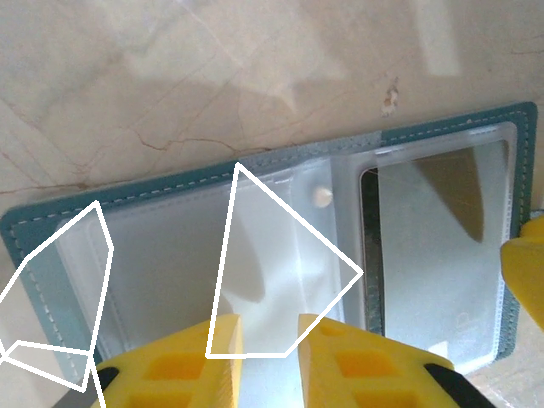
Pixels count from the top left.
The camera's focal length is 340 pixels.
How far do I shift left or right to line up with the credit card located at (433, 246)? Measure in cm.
Right 5.6 cm.
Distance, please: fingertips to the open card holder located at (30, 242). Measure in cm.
Around 6.8 cm.
